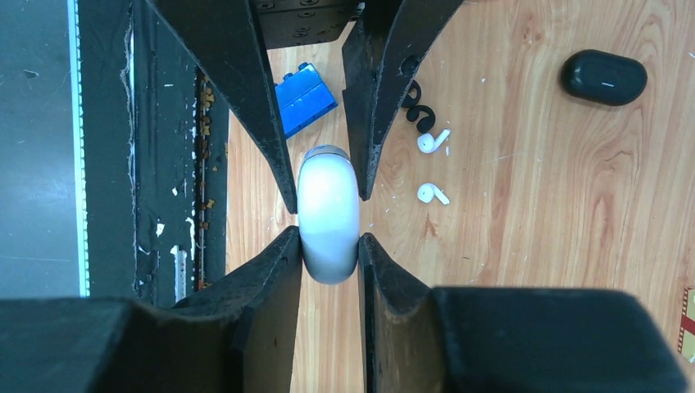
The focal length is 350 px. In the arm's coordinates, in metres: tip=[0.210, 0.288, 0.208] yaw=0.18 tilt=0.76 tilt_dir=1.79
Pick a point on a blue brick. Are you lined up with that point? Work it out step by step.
Blue brick: at (305, 97)
Where the gripper would land, going straight down: (329, 236)
Error right in the image ≈ -0.035 m
Error up in the image ≈ 0.083 m
Image right, in the arm's axes = (cos(yaw), sin(yaw)) = (cos(0.18), sin(0.18)) = (0.984, 0.179)
Image up, in the arm's axes = (-sin(yaw), cos(yaw)) = (-0.179, 0.984)
Move = error right × image right + error up × image up = -0.035 × (0.984, 0.179) + 0.083 × (-0.179, 0.984) = (-0.049, 0.075) m
Target = tip + move = (0.210, 0.288) + (-0.049, 0.075) = (0.161, 0.363) m
Distance to move = √((-0.049)² + 0.075²) = 0.090 m
Lined up (within 0.02 m)? 0.090 ≥ 0.02, so no
